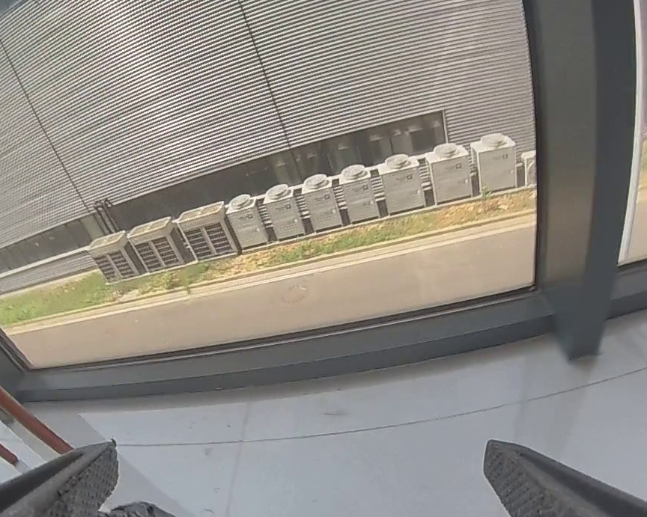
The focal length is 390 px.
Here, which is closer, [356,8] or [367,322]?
[356,8]

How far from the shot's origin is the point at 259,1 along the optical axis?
0.513 metres

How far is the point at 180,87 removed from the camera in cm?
58.2

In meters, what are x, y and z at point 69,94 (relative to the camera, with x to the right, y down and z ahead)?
(-0.450, -0.295, 0.581)

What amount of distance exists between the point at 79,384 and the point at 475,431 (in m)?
0.954

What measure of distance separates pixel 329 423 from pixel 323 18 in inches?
27.42

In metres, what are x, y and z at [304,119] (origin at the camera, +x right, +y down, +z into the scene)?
(-0.030, -0.226, 0.610)

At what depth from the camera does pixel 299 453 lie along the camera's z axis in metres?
0.670

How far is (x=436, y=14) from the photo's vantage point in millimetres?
515

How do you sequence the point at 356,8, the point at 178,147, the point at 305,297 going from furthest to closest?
the point at 305,297, the point at 178,147, the point at 356,8

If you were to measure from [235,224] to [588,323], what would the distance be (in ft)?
2.197

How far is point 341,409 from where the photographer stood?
72.8 cm

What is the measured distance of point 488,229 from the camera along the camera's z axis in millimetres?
710

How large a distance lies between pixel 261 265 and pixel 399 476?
0.464m

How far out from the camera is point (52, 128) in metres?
0.612

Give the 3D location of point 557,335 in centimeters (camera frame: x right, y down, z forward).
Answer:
(46.6, 15.1, 70.3)

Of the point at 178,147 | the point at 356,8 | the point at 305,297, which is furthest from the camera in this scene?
the point at 305,297

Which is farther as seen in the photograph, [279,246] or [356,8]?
[279,246]

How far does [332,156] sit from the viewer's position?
25.31 inches

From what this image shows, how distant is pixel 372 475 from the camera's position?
60.1 centimetres

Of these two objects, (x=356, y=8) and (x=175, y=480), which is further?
(x=175, y=480)

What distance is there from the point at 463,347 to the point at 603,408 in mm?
287

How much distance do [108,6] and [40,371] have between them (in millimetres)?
1034
